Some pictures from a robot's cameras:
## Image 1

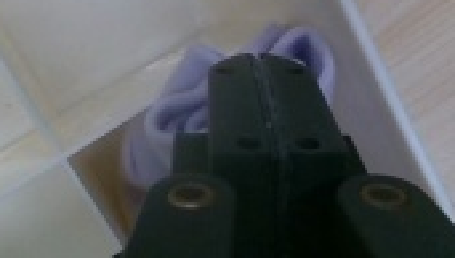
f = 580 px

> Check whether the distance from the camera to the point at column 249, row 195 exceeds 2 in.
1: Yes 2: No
1: Yes
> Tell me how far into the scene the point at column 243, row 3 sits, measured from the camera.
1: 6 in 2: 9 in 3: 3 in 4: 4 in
1: 6 in
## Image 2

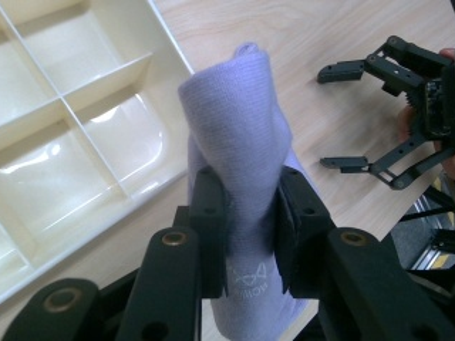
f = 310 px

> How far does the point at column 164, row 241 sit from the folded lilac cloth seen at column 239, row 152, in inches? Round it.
1 in
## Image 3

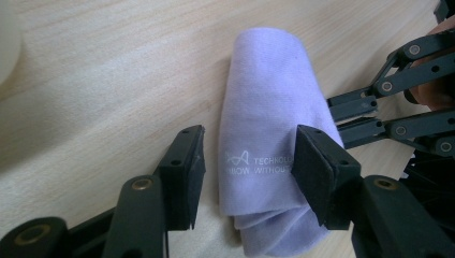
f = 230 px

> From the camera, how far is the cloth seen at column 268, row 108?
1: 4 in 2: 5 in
1: 4 in
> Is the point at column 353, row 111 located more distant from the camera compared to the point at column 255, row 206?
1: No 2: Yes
2: Yes
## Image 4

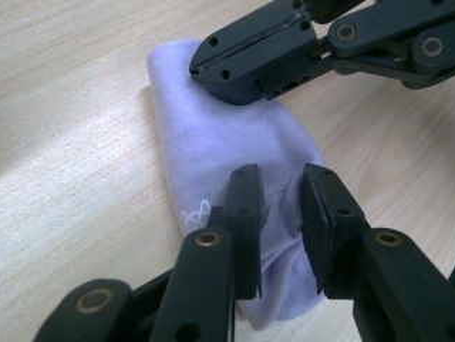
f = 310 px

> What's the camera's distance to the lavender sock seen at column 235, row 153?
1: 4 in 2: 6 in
1: 4 in
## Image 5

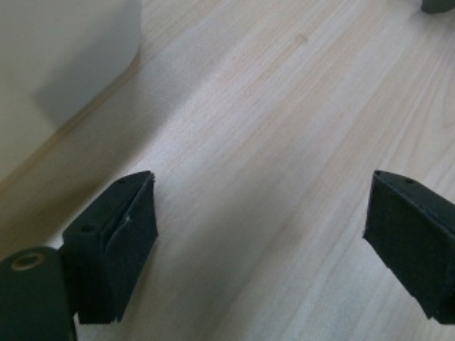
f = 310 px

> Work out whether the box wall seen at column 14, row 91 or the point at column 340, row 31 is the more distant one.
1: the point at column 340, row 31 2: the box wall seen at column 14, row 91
1: the point at column 340, row 31
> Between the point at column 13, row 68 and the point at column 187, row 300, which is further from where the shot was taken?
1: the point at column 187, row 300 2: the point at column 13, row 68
1: the point at column 187, row 300
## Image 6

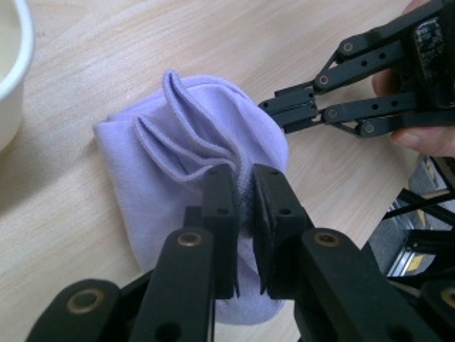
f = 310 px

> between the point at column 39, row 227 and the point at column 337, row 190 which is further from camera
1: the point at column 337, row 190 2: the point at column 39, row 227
1: the point at column 337, row 190
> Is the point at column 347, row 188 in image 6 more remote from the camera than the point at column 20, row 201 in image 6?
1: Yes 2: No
1: Yes
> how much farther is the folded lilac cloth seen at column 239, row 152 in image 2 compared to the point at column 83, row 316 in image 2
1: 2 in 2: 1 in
2: 1 in
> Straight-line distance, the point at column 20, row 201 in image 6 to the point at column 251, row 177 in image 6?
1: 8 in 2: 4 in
2: 4 in
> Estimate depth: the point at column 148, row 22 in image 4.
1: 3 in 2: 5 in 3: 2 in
2: 5 in
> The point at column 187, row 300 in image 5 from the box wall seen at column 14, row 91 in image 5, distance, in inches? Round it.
3 in
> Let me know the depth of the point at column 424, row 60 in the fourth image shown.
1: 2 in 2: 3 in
2: 3 in
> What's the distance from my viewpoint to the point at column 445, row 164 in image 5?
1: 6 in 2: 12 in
1: 6 in
